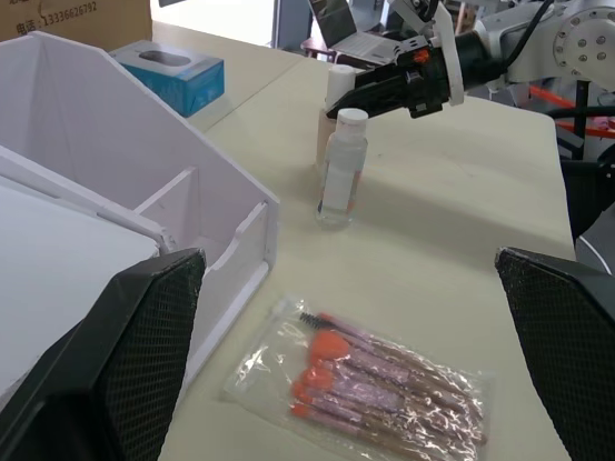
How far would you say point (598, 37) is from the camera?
1.023ft

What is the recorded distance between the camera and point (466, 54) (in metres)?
0.347

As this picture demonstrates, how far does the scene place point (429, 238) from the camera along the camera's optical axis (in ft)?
1.244

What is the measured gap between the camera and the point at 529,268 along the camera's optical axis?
8.6 cm

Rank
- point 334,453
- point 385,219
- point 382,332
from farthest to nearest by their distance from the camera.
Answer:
1. point 385,219
2. point 382,332
3. point 334,453

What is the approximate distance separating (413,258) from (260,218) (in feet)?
0.460

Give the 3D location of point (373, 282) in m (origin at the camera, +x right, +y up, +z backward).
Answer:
(0.049, -0.039, -0.332)

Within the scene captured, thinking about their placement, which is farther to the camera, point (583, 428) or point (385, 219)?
point (385, 219)

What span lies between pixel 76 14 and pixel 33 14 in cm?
6.2

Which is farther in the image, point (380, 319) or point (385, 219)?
point (385, 219)

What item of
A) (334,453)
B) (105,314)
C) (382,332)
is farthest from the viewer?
(382,332)

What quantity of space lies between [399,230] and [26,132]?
11.53 inches

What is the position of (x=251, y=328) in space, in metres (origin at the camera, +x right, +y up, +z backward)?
(-0.037, -0.064, -0.290)

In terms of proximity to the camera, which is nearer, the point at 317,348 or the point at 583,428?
the point at 583,428

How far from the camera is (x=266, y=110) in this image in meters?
0.543

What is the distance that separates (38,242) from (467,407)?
23.8 cm

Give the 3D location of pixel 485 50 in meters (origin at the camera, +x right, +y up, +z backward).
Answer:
(0.145, 0.147, -0.347)

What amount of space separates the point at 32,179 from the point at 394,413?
219 mm

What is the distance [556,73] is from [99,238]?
355mm

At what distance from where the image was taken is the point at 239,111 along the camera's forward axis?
531 millimetres

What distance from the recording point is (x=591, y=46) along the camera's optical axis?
0.315 metres

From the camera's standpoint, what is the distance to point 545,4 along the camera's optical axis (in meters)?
0.328

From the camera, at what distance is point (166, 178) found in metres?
0.301
